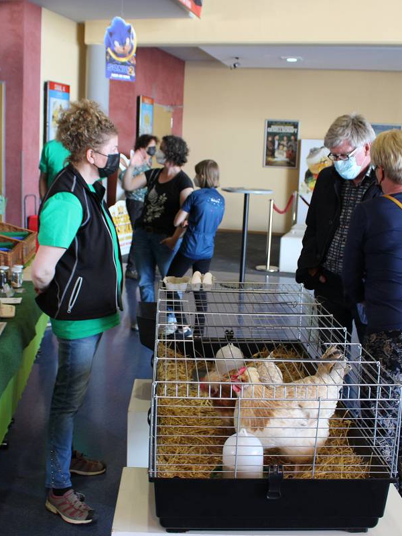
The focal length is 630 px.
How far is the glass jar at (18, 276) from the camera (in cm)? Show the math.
Edges: (17, 264), (15, 288)
Actual size ≈ 12.8 cm
Size in the image = √((17 − 15)² + (288 − 264)²) = 24 px
Distance = focal length × actual size ÷ size in the image = 630 × 12.8 ÷ 24 = 336.0 cm
